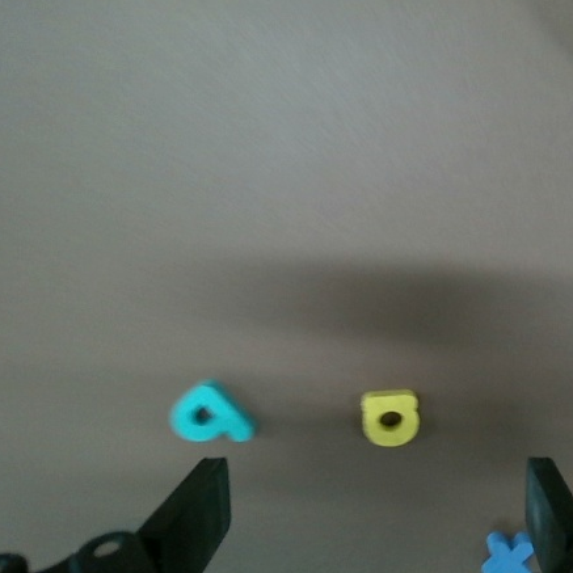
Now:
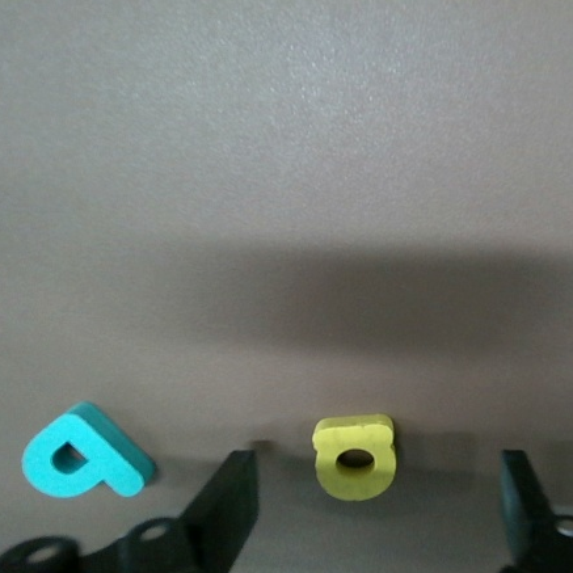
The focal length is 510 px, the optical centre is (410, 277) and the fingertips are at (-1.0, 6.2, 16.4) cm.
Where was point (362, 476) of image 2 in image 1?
[395, 430]
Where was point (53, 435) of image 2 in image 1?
[190, 400]
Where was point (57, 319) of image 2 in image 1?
[185, 315]
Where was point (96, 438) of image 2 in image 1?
[218, 402]
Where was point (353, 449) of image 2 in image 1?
[390, 411]
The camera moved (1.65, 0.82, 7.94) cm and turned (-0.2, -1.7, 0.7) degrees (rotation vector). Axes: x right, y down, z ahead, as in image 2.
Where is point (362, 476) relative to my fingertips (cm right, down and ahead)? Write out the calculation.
Match in image 1: (395, 430)
Lens distortion: small
Without the rotation = (395, 430) rotated by (0.2, 1.7, -0.7) degrees = (412, 428)
Shift in x = 412 - 362 = 50 px
Pixels from centre = 412 - 410 = 2 px
Depth = (focal length * move right - pixels from centre * move ahead) / shift = (510 * 1.65 - 2 * 7.94) / 50 = (841.5 - 15.88) / 50 = 825.62 / 50 = 16.5 cm
Right of the camera = (x - centre x) * depth / focal length = (362 - 410) * 16.5 / 510 = -1.6 cm
Down from the camera = (y - centre y) * depth / focal length = (476 - 277) * 16.5 / 510 = 6.4 cm
Offset = (right, down, depth) - fingertips = (-1.6, 6.4, 16.5) - (-1.0, 6.2, 16.4) = (-0.6, 0.2, 0.1) cm
Would the fingertips close on that exact spot? yes
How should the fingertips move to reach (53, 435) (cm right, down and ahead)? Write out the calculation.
Match in image 1: (190, 400)
Lens distortion: small
Without the rotation = (190, 400) rotated by (0.2, 1.7, -0.7) degrees = (209, 399)
Shift in x = 209 - 53 = 156 px
Pixels from centre = 209 - 410 = -201 px
Depth = (focal length * move right - pixels from centre * move ahead) / shift = (510 * 1.65 - (-201) * 7.94) / 156 = (841.5 - (-1595.94)) / 156 = 2437.44 / 156 = 15.6 cm
Right of the camera ~ -11.1 cm
Down from the camera ~ 4.9 cm
Offset = (right, down, depth) - fingertips = (-11.1, 4.9, 15.6) - (-1.0, 6.2, 16.4) = (-10.1, -1.3, -0.8) cm
Would the fingertips close on that exact spot? no
